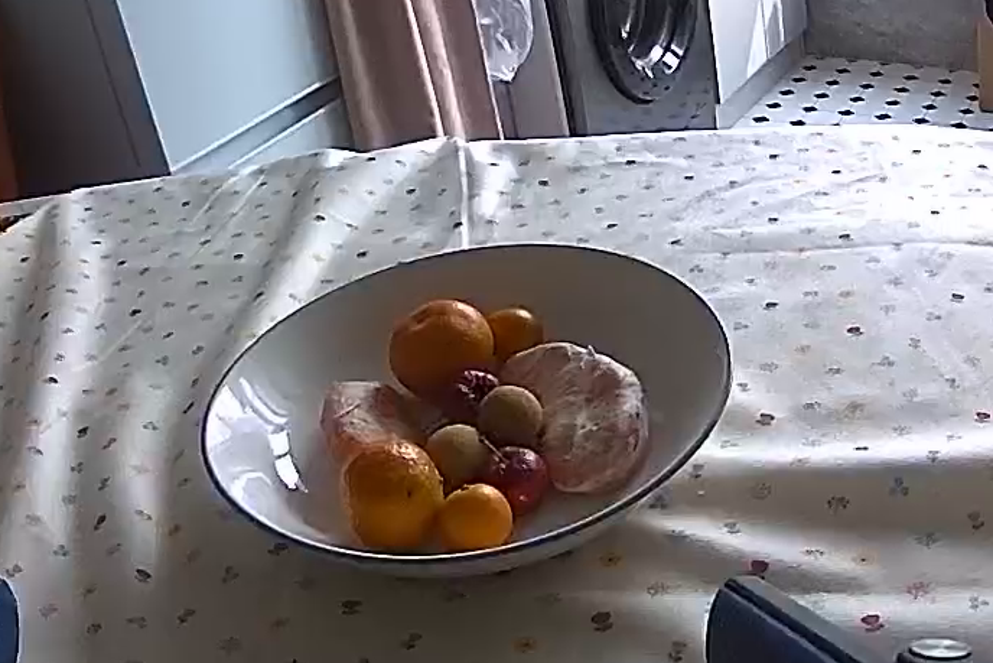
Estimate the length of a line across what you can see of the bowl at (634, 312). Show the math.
Physical size ≈ 19.9 cm
Opposite edges: (210, 477), (727, 348)
Size in pixels = sqrt((727 - 210)^2 + (477 - 348)^2) = 533 px
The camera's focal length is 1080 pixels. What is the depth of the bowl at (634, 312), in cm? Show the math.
Distance = focal length * physical size / size in pixels = 1080 * 19.9 / 533 = 40.3 cm
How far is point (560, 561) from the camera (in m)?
0.363
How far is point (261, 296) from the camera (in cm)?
57.3
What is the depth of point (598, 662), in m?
0.322
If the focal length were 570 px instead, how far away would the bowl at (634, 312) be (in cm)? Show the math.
Distance = focal length * physical size / size in pixels = 570 * 19.9 / 533 = 21.3 cm
